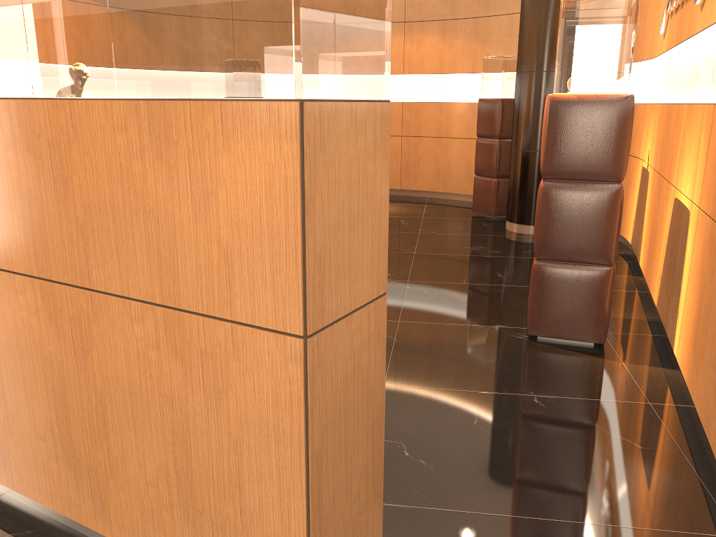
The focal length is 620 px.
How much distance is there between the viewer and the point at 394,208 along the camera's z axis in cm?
876

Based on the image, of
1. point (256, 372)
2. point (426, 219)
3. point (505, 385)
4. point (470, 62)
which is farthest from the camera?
point (470, 62)

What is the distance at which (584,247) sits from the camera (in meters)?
3.64

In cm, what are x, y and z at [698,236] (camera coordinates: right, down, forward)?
(171, -16, 312)

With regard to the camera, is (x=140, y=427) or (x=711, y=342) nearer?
(x=140, y=427)

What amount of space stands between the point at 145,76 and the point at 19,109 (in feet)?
1.63

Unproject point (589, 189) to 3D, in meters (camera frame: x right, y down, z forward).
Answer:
(1.33, -0.45, 3.57)

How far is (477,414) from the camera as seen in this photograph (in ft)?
9.77

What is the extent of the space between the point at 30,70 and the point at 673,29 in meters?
4.60

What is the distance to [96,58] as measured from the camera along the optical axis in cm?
152

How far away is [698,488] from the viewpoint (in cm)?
242

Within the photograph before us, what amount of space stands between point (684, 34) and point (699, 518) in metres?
3.26

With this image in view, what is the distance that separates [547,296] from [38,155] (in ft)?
9.67

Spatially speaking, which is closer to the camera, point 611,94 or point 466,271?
point 611,94

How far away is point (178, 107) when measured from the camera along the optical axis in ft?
4.66

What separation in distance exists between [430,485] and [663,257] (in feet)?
8.61

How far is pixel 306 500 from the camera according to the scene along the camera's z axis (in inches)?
59.2

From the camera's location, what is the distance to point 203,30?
1.34 meters

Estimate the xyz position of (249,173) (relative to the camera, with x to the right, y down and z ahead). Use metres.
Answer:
(-0.24, -0.21, 1.36)

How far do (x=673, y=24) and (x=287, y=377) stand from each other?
182 inches

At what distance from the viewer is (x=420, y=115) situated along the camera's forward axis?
9.46 metres

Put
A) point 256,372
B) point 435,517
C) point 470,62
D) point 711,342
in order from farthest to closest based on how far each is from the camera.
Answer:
1. point 470,62
2. point 711,342
3. point 435,517
4. point 256,372

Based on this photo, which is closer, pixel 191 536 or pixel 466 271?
pixel 191 536
